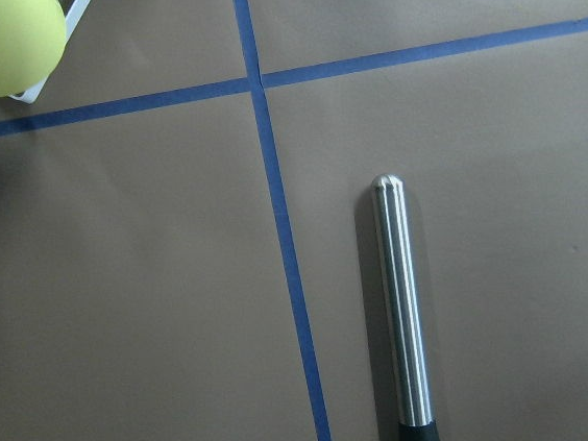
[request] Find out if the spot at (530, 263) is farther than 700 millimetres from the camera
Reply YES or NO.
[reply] NO
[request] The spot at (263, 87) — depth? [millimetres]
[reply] around 338 millimetres
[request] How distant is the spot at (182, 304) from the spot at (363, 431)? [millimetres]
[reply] around 159 millimetres
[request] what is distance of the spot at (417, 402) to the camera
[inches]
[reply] around 13.1 inches
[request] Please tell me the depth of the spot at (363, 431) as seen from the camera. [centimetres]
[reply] around 35.1 centimetres
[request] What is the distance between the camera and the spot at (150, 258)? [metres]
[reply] around 0.341 metres
